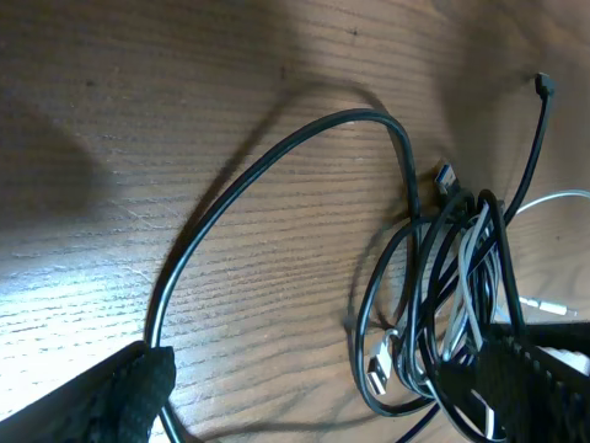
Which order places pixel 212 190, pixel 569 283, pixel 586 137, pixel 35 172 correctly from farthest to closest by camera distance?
pixel 569 283 > pixel 586 137 > pixel 212 190 > pixel 35 172

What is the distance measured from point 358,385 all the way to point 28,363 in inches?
6.05

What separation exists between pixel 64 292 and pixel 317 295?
10.1 cm

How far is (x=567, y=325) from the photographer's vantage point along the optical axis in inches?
7.27

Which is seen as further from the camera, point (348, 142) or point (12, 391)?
point (348, 142)

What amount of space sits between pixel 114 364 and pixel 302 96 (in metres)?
0.11

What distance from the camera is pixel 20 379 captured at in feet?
0.41

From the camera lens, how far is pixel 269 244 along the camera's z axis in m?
0.16

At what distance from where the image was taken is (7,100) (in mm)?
106

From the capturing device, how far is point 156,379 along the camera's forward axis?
9.3cm

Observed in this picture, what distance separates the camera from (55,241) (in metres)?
0.12

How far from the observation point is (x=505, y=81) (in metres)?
0.23

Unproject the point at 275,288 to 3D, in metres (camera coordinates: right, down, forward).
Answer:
(-0.008, 0.028, 0.170)

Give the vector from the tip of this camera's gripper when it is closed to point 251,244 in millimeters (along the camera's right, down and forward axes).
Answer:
(-23, -25, 63)

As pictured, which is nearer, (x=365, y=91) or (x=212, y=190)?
(x=212, y=190)

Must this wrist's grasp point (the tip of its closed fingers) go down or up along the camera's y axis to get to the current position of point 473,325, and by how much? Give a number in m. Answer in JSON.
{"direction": "down", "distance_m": 0.020}

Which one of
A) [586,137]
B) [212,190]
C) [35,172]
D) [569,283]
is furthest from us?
[569,283]

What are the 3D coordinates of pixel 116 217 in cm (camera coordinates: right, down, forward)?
(-5.5, -0.1, 12.7)

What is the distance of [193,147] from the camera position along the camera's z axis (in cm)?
13.6

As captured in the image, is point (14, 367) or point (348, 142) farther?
point (348, 142)

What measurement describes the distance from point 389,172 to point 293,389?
114 mm

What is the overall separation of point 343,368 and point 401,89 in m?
0.14

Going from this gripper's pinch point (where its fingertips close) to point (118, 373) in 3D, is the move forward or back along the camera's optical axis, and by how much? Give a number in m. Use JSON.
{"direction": "back", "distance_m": 0.019}

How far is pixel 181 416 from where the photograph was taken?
15.9 centimetres

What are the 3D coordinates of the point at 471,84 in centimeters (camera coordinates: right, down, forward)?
(9.8, -7.7, 21.5)

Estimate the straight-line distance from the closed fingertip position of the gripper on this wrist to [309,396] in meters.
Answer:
0.12
